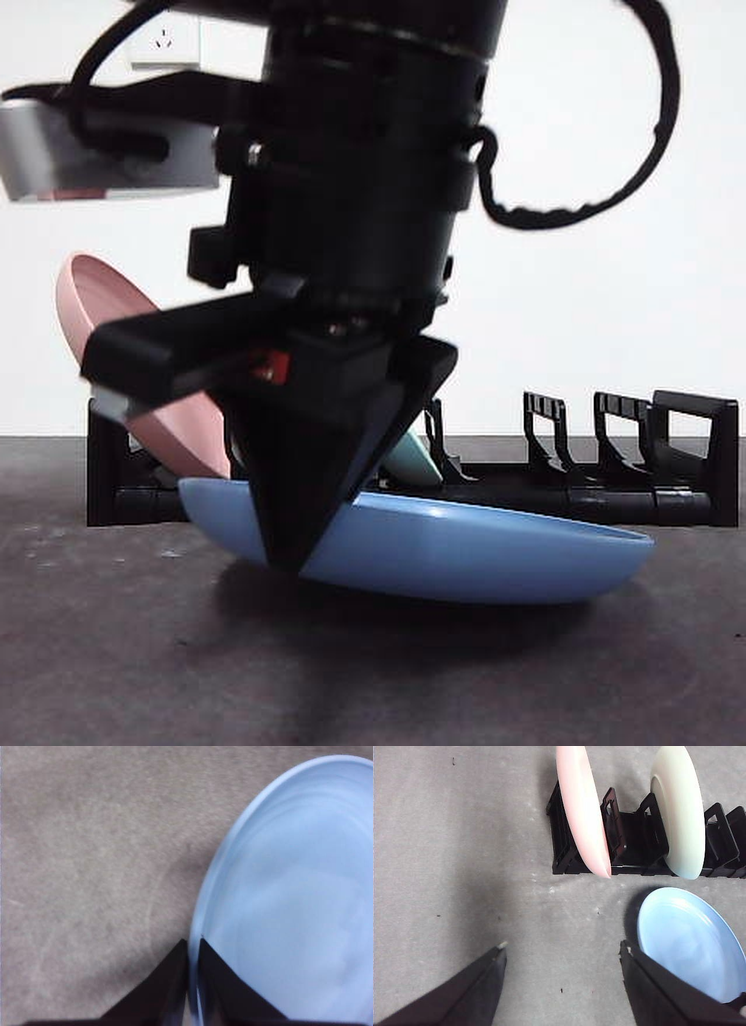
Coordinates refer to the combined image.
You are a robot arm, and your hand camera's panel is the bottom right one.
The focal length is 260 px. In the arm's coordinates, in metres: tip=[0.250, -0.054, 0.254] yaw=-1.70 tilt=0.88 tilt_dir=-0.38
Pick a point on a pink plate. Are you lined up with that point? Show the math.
Pink plate: pixel (582, 811)
Spot straight below the gripper: (510, 996)
Gap right in the picture ≈ 0.046 m
Gap up in the picture ≈ 0.175 m
Picture right, in the arm's axes = (cos(yaw), sin(yaw)) = (cos(-1.70), sin(-1.70)) = (-0.129, -0.992)
Picture up, in the arm's axes = (-sin(yaw), cos(yaw)) = (0.992, -0.129)
Move = gap right × picture right + gap up × picture up = 0.046 × (-0.129, -0.992) + 0.175 × (0.992, -0.129) = (0.168, -0.068) m
New position = tip + move = (0.250, -0.054) + (0.168, -0.068) = (0.418, -0.122) m
Length of the move = √(0.168² + (-0.068)²) = 0.181 m
Lined up (within 0.02 m)? 0.181 ≥ 0.02, so no
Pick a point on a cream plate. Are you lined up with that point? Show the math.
Cream plate: pixel (679, 811)
Spot straight below the gripper: (510, 996)
Gap right in the picture ≈ 0.163 m
Gap up in the picture ≈ 0.195 m
Picture right, in the arm's axes = (cos(yaw), sin(yaw)) = (cos(-1.70), sin(-1.70)) = (-0.129, -0.992)
Picture up, in the arm's axes = (-sin(yaw), cos(yaw)) = (0.992, -0.129)
Move = gap right × picture right + gap up × picture up = 0.163 × (-0.129, -0.992) + 0.195 × (0.992, -0.129) = (0.172, -0.187) m
New position = tip + move = (0.250, -0.054) + (0.172, -0.187) = (0.422, -0.241) m
Length of the move = √(0.172² + (-0.187)²) = 0.254 m
Lined up (within 0.02 m)? 0.254 ≥ 0.02, so no
